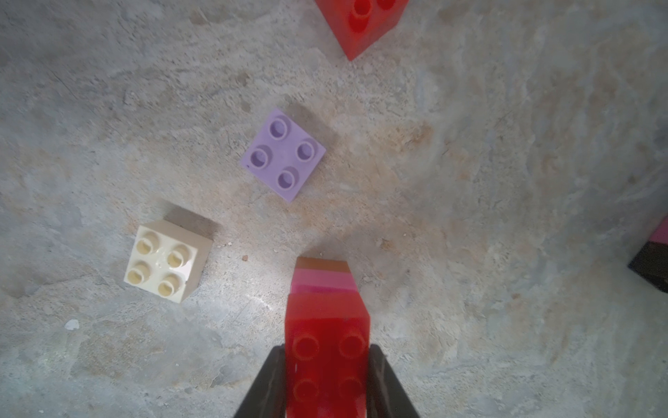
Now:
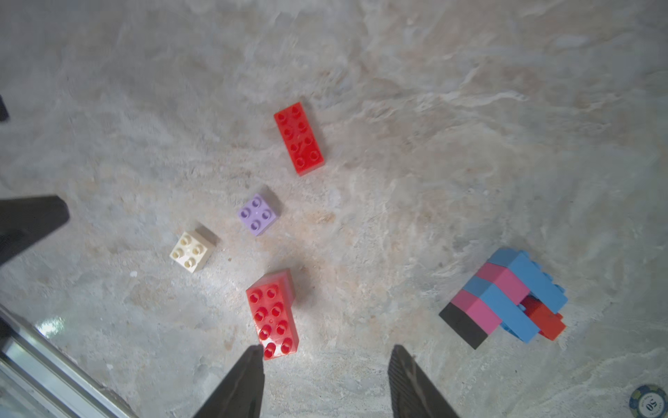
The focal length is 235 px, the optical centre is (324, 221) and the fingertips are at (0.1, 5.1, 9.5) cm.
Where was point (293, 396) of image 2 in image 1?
out of view
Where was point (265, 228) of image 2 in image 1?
[305, 181]
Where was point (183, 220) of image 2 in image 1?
[136, 204]
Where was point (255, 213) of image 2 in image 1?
[281, 153]
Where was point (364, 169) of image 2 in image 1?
[479, 16]
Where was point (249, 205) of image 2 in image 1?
[264, 138]
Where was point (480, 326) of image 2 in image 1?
out of view
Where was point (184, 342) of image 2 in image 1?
[199, 412]
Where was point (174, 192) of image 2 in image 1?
[100, 152]
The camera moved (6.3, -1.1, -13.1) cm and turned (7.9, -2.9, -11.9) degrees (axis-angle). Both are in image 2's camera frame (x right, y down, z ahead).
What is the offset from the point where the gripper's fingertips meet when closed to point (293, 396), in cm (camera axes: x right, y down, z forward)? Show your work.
Same point in image 1: out of view, so can't triangulate
Depth: about 27.5 cm
Right of the camera: about -3.5 cm
Down from the camera: about 19.1 cm
Offset = (right, down, depth) - fingertips = (-3.5, 19.1, 27.5) - (0.1, 5.1, 9.5) = (-3.6, 14.0, 18.0) cm
Between the fingers? no
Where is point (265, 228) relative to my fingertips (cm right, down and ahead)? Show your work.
Same point in image 1: (305, 181)
Lens distortion: small
Corrected for the turn = (305, 181) rotated by (-7.9, 2.9, 11.9) degrees = (322, 212)
Disparity in x = 322 - 265 = 57 px
Pixels from centre = 322 - 324 = -2 px
Depth = (focal length * move right - pixels from centre * move ahead) / disparity = (235 * 6.3 - (-2) * (-13.1)) / 57 = (1480.5 - 26.2) / 57 = 1454.3 / 57 = 25.5 cm
Right of the camera = (x - centre x) * depth / focal length = (265 - 324) * 25.5 / 235 = -6.4 cm
Down from the camera = (y - centre y) * depth / focal length = (228 - 221) * 25.5 / 235 = 0.8 cm
Offset = (right, down, depth) - fingertips = (-6.4, 0.8, 25.5) - (0.1, 5.1, 9.5) = (-6.5, -4.3, 16.0) cm
Between the fingers? no
